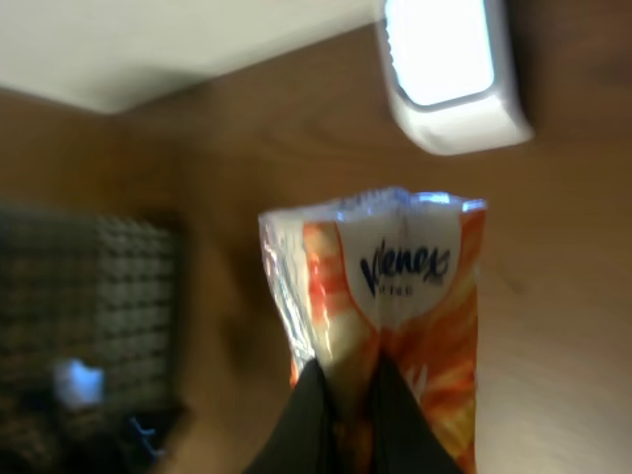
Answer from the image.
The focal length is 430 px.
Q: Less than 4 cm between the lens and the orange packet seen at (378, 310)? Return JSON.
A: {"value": false}
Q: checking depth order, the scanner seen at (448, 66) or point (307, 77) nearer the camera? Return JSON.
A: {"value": "scanner seen at (448, 66)"}
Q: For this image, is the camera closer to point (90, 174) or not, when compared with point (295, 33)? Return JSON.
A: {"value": false}
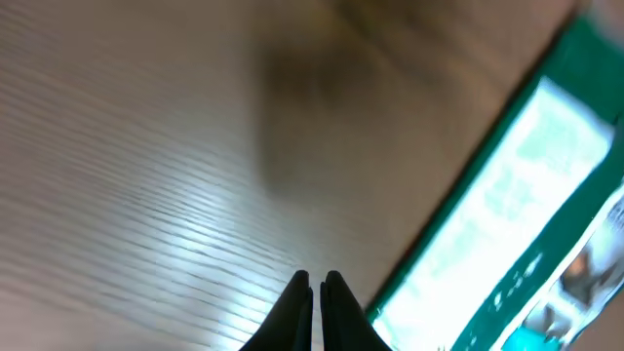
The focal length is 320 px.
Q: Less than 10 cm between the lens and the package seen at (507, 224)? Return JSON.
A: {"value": false}
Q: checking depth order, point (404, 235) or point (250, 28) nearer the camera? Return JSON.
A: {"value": "point (250, 28)"}
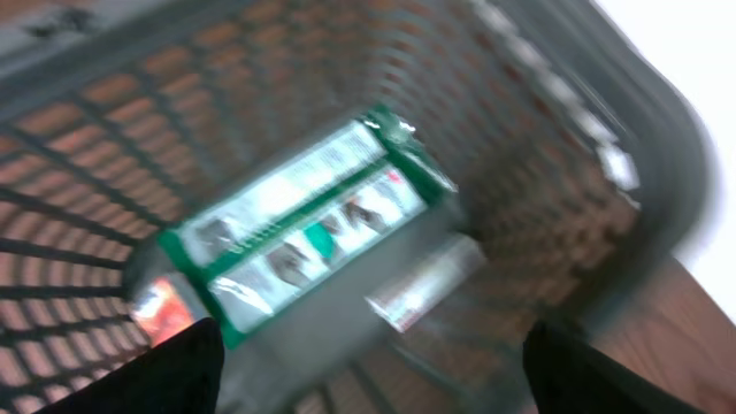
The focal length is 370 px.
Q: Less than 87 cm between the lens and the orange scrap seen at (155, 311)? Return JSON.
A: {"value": true}
